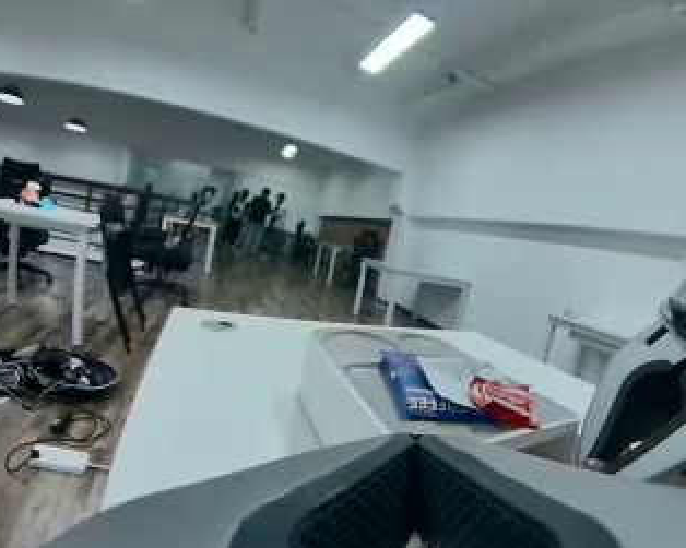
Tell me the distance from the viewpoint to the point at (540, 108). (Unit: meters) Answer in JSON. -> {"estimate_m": 2.625}
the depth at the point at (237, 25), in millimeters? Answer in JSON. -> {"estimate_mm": 3665}
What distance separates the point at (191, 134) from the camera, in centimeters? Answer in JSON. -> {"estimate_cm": 491.2}
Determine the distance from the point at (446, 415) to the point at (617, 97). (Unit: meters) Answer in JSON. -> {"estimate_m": 3.044}
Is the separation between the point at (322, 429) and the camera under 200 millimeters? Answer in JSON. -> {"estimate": false}
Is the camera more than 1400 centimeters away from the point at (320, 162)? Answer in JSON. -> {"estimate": false}
